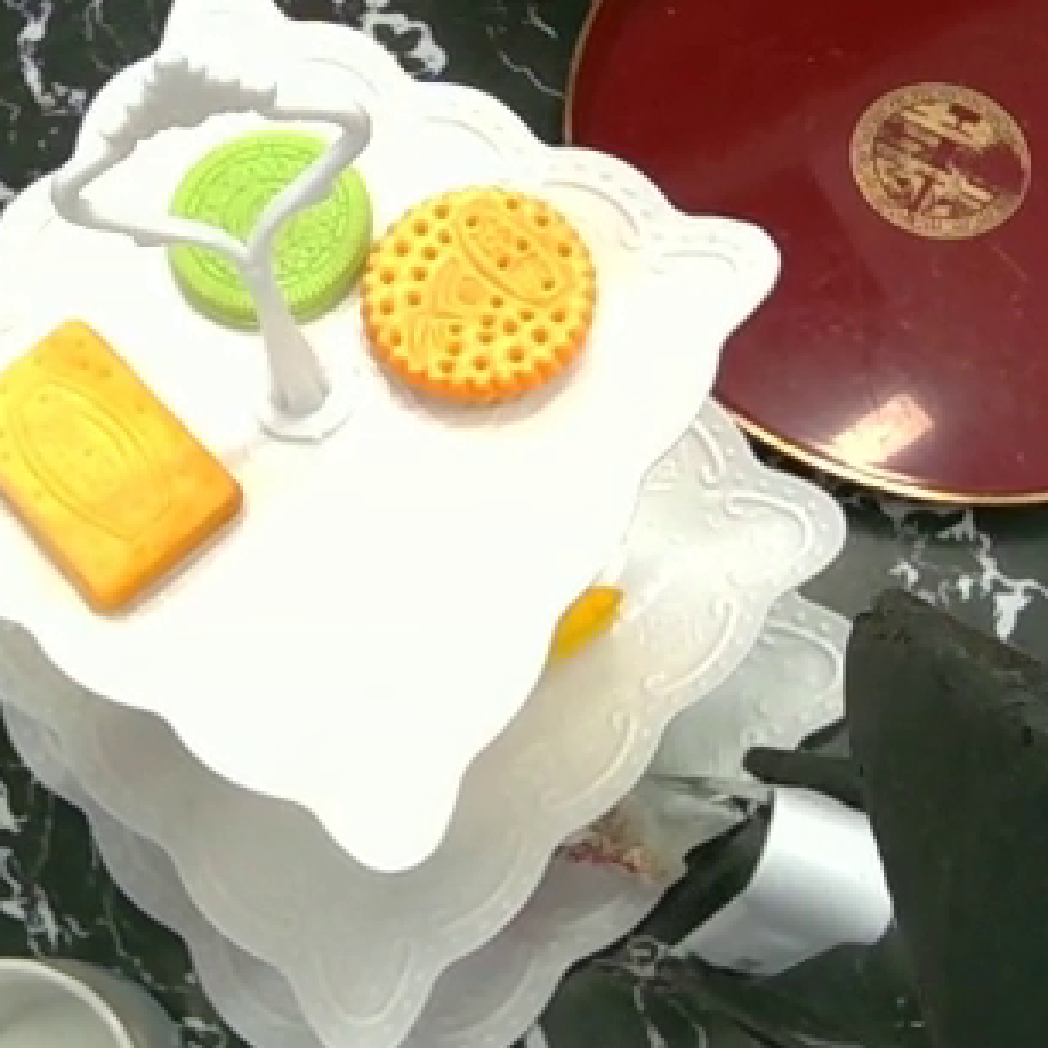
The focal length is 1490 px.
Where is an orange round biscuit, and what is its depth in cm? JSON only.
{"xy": [484, 275], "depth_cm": 29.9}
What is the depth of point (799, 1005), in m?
0.32
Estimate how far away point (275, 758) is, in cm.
27.1
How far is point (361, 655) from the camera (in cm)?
28.0
